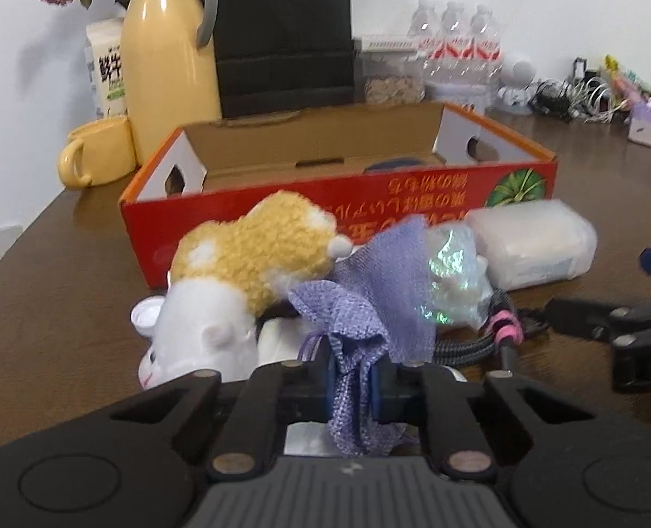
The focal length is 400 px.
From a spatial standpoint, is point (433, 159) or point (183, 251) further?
point (433, 159)

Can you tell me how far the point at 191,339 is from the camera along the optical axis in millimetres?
174

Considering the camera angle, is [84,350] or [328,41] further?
[328,41]

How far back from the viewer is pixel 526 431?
2.54 inches

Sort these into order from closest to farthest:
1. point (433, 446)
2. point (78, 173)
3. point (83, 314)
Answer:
point (433, 446)
point (83, 314)
point (78, 173)

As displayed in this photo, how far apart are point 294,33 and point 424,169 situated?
46.2 centimetres

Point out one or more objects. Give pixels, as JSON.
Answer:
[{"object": "purple cloth pouch", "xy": [373, 311]}]

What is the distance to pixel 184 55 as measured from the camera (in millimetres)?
457

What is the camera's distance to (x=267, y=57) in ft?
1.949

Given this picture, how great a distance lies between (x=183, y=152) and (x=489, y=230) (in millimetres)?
320

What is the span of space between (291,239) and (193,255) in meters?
0.054

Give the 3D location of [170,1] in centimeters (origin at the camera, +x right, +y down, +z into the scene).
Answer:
(-21.1, -34.1, 42.1)

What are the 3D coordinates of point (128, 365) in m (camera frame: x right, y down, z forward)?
(-0.120, 0.062, 0.220)

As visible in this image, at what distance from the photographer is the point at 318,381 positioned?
0.327 feet

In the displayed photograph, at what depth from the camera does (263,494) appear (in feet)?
0.174

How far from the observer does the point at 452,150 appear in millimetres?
446

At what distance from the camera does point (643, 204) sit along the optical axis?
1.185 ft

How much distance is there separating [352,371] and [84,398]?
0.565 ft
